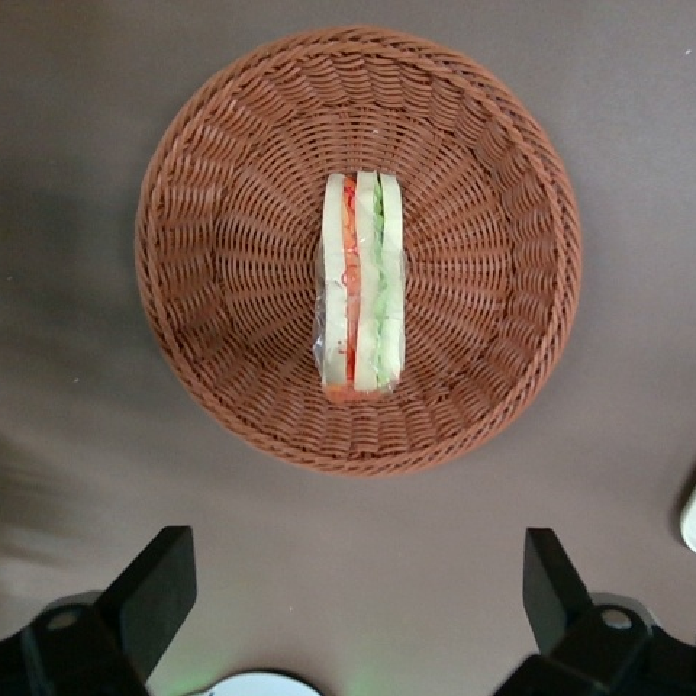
Should a centred tool travel away from or towards the left side of the frame to grab the round reddish-brown basket seen at (215,219)?
towards
Scanning sideways across the image, starting from which edge, right or left, would the round reddish-brown basket seen at (215,219) turn up later?
right
